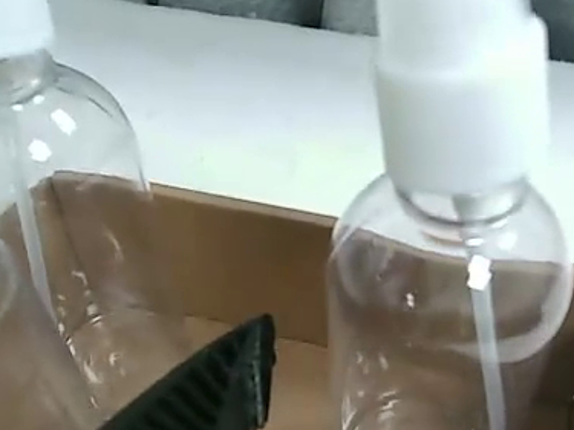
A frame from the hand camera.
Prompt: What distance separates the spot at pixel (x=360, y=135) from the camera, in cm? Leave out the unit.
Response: 28.7

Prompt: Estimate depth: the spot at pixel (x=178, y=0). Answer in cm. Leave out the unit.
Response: 36.0

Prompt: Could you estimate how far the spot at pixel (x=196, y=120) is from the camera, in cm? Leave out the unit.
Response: 30.2

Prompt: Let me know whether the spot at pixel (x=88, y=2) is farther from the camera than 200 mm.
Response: yes

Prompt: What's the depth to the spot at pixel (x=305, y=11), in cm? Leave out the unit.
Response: 33.0

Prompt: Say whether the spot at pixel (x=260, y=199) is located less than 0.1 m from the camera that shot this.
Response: no

